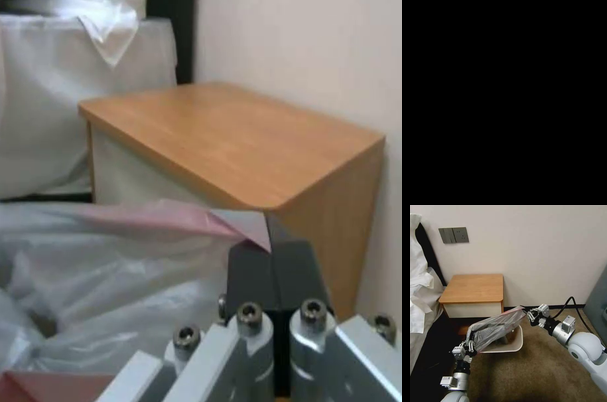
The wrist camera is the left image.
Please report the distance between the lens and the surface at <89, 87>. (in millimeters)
630 mm

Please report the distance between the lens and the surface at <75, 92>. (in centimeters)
61.1 cm

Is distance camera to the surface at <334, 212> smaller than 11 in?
No

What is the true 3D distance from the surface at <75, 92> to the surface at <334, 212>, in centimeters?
47.5 cm

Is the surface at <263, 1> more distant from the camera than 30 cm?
Yes

